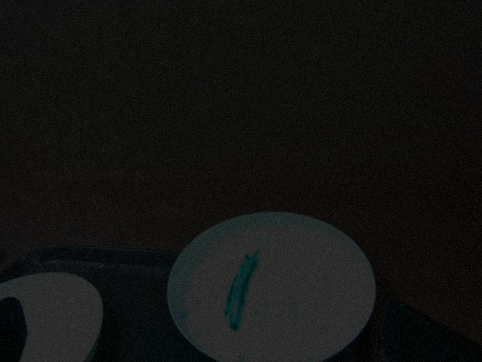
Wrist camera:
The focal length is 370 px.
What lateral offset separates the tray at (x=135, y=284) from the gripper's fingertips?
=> left by 0.074 metres
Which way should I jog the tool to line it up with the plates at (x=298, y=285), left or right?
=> right
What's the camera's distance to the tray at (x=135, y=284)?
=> about 0.400 metres
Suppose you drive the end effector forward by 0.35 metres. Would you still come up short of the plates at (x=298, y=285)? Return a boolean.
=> false
